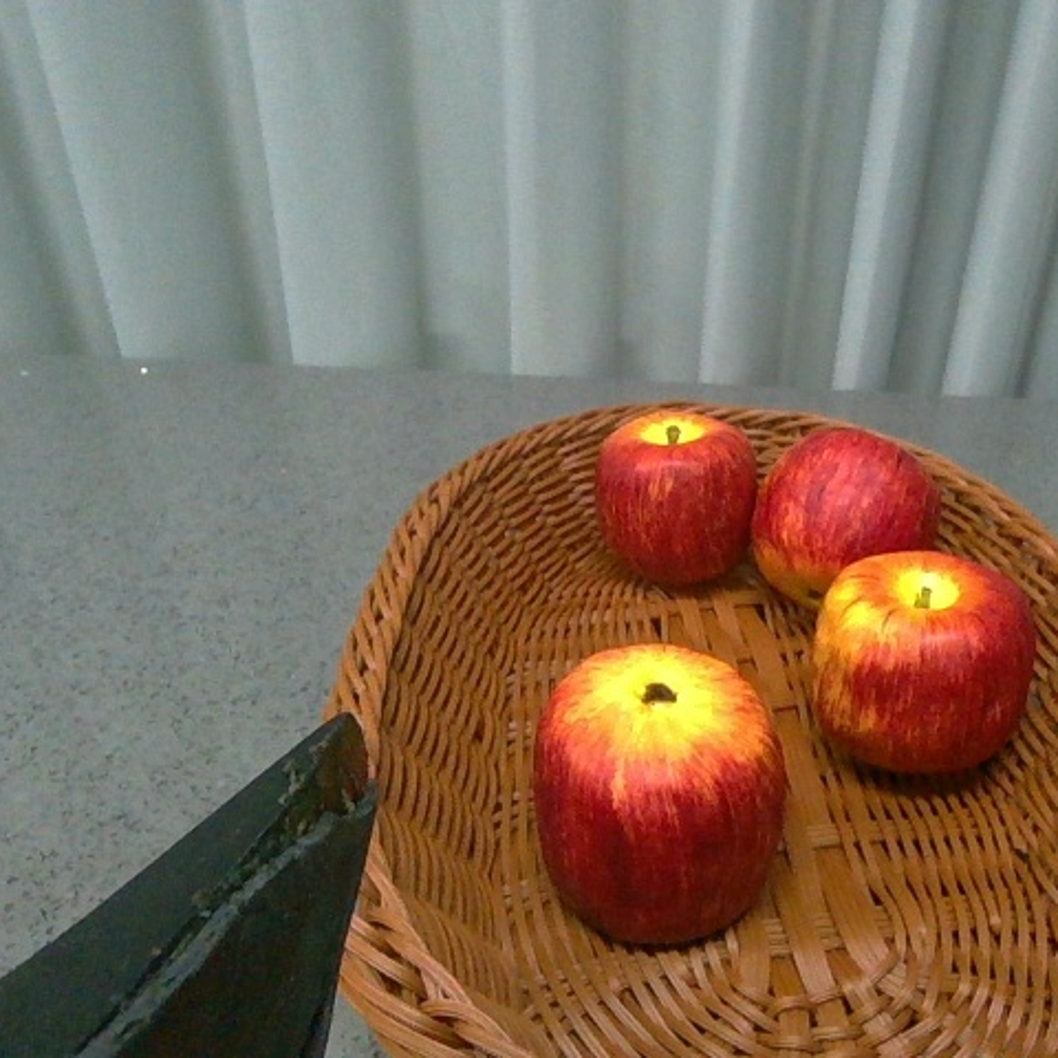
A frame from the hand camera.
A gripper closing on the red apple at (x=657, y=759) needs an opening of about 6.3 cm.
